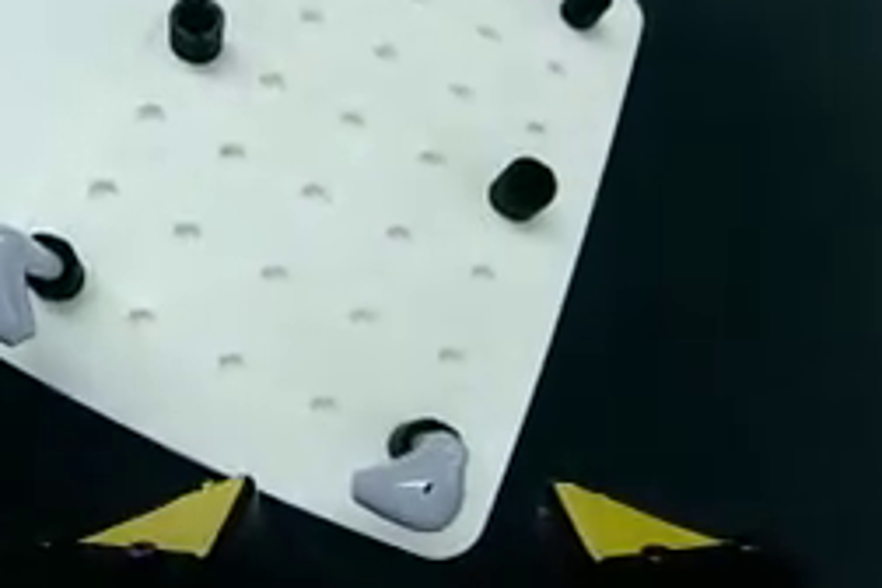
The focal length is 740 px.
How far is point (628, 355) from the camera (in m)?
0.171
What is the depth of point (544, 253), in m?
0.166
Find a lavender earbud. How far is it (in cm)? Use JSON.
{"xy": [418, 474], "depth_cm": 11.1}
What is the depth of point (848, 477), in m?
0.178
